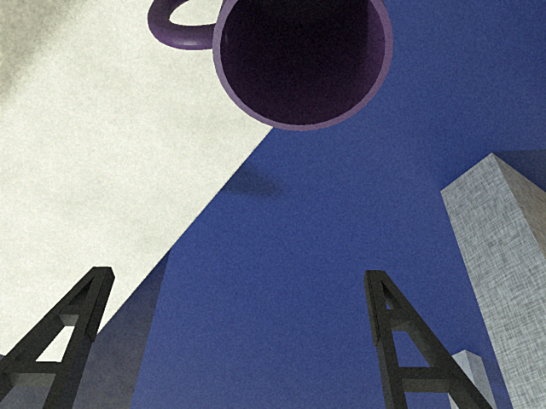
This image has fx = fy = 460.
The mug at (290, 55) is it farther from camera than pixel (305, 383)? no
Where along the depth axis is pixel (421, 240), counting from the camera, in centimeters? approx. 181 centimeters
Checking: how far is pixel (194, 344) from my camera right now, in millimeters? approx. 2458 millimeters
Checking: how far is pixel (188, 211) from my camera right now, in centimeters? approx. 40 centimeters
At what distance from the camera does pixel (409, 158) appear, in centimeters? approx. 153 centimeters
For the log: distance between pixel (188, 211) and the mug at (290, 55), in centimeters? approx. 19 centimeters
